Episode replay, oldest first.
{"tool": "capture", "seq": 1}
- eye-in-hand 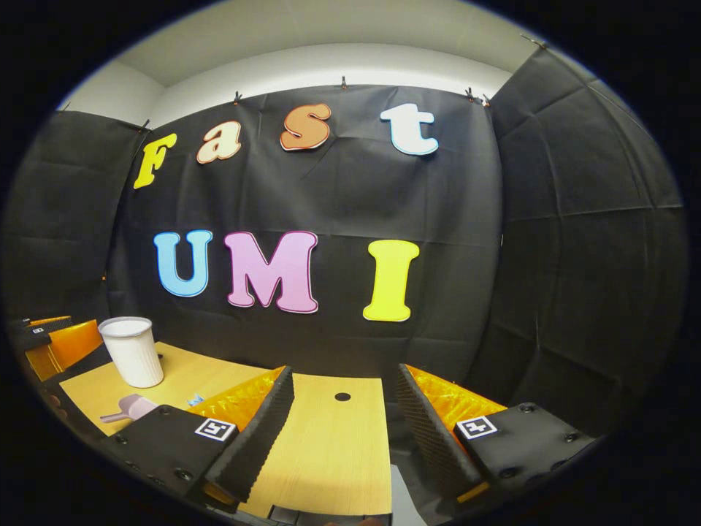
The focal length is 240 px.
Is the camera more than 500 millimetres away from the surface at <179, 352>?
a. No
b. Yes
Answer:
b.
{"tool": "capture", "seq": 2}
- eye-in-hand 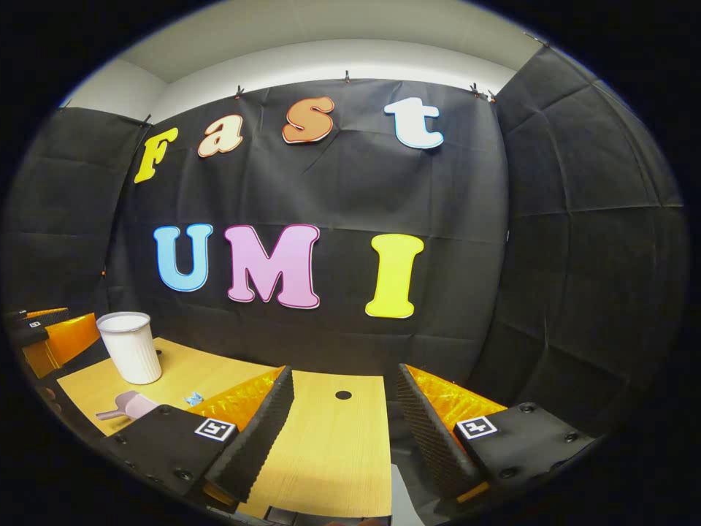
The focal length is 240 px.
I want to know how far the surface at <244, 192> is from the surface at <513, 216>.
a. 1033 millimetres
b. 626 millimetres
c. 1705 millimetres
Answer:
a.
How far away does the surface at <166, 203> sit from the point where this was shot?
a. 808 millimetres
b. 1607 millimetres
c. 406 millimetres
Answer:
a.
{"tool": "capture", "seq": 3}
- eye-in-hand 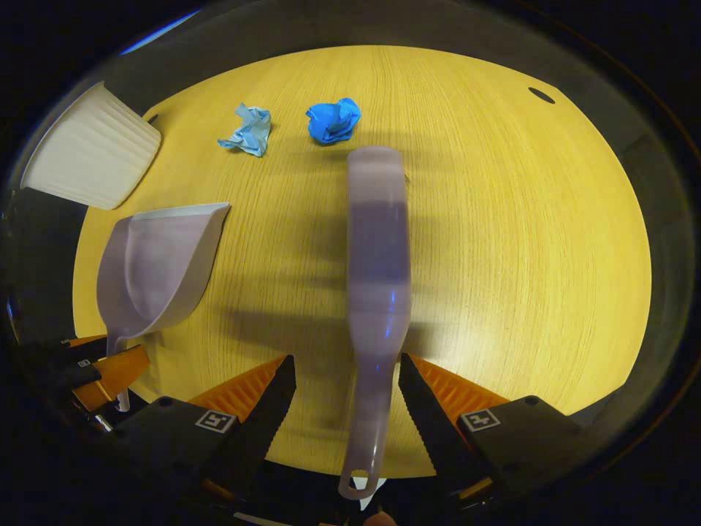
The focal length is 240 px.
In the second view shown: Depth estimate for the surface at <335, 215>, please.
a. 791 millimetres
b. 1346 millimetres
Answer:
a.
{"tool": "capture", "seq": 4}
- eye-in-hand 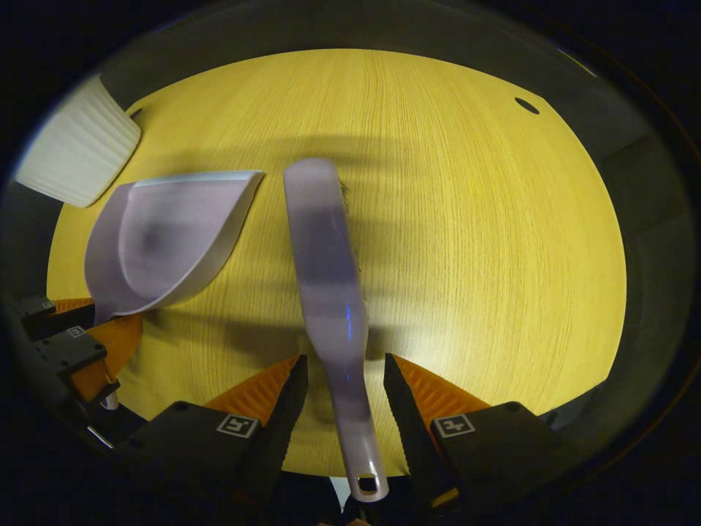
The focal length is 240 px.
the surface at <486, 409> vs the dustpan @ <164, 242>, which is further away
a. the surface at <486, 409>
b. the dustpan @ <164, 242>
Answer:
b.
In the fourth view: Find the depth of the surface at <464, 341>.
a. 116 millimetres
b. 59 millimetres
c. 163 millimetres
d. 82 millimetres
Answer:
c.
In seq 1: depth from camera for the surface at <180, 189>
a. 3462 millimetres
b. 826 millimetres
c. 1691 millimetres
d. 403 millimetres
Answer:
b.
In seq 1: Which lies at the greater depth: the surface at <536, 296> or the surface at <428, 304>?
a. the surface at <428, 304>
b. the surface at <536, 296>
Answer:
a.
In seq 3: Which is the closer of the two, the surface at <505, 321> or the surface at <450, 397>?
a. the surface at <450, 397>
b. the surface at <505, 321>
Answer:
a.
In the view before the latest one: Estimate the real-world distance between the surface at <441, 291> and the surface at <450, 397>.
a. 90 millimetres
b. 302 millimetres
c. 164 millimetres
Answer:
a.
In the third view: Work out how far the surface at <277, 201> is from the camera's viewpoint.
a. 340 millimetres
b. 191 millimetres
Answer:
b.
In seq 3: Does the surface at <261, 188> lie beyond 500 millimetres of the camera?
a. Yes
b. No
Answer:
b.
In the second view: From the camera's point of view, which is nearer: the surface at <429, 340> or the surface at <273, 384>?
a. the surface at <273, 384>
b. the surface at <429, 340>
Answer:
a.
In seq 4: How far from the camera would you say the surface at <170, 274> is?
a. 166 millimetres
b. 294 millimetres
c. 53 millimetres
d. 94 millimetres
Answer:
a.
